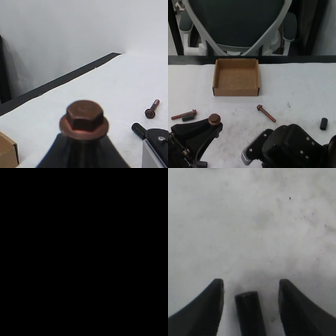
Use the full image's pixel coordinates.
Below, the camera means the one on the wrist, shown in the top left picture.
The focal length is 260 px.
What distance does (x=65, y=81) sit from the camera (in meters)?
0.736

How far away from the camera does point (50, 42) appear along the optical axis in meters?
1.148

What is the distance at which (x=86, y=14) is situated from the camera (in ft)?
3.044

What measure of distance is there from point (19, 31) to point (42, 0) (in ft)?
0.911

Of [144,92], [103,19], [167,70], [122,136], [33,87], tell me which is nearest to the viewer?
[122,136]

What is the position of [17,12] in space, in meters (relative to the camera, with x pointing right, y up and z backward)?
(-0.311, 0.337, -1.228)

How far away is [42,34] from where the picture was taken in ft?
3.830

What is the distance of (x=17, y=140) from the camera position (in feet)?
1.629

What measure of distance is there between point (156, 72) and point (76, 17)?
398 mm

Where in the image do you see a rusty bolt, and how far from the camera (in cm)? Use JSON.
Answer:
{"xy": [82, 120], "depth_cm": 9.4}

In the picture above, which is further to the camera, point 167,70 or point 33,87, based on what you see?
point 33,87

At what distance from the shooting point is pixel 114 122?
1.705ft

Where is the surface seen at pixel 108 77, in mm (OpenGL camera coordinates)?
(69, 19, -729)

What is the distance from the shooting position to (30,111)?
1.953 feet

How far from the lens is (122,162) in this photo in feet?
0.298

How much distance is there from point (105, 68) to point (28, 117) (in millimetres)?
322

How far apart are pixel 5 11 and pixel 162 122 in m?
1.059

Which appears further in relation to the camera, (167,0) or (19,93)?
(19,93)
